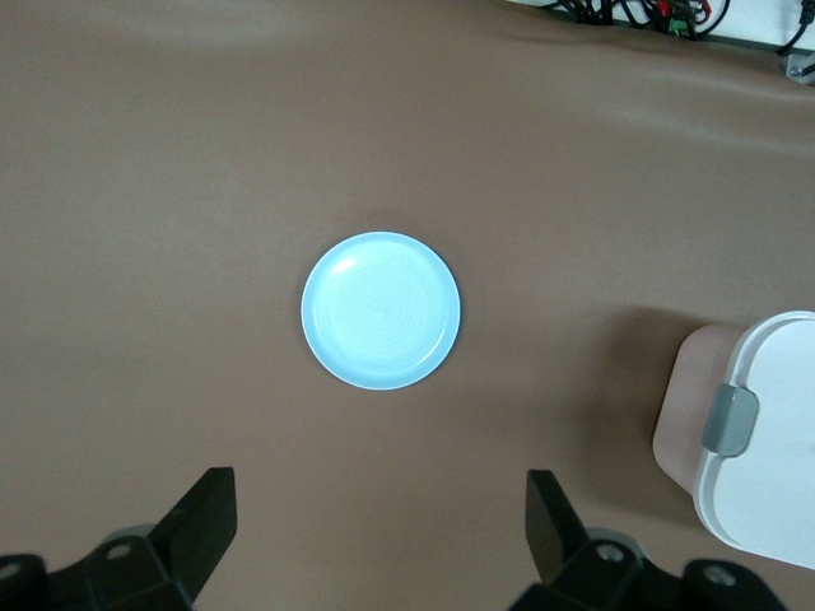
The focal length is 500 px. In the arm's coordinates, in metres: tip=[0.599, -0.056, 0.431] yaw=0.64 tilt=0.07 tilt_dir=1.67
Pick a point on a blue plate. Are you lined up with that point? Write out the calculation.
Blue plate: at (380, 295)
Going straight down, the gripper lands at: (390, 354)
Error right in the image: about -0.010 m
Error up in the image: about 0.070 m
Image right, in the arm's axes = (cos(yaw), sin(yaw)) = (cos(0.64), sin(0.64)) = (0.802, 0.597)
Image up, in the arm's axes = (-sin(yaw), cos(yaw)) = (-0.597, 0.802)
Move = error right * image right + error up * image up = -0.010 * (0.802, 0.597) + 0.070 * (-0.597, 0.802) = (-0.050, 0.050) m
Goal = tip + move = (0.599, -0.056) + (-0.050, 0.050) = (0.549, -0.006) m
Length of the move = sqrt((-0.050)^2 + 0.050^2) = 0.071 m
Lined up (within 0.02 m)? 0.071 >= 0.02, so no
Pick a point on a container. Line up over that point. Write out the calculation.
Container: at (734, 438)
Going straight down, the gripper lands at: (390, 354)
Error right in the image: about 0.320 m
Error up in the image: about -0.071 m
Image right, in the arm's axes = (cos(yaw), sin(yaw)) = (cos(0.64), sin(0.64)) = (0.802, 0.597)
Image up, in the arm's axes = (-sin(yaw), cos(yaw)) = (-0.597, 0.802)
Move = error right * image right + error up * image up = 0.320 * (0.802, 0.597) + (-0.071) * (-0.597, 0.802) = (0.299, 0.134) m
Goal = tip + move = (0.599, -0.056) + (0.299, 0.134) = (0.898, 0.078) m
Length of the move = sqrt(0.299^2 + 0.134^2) = 0.328 m
Lined up before moving (within 0.02 m)? 0.328 >= 0.02, so no
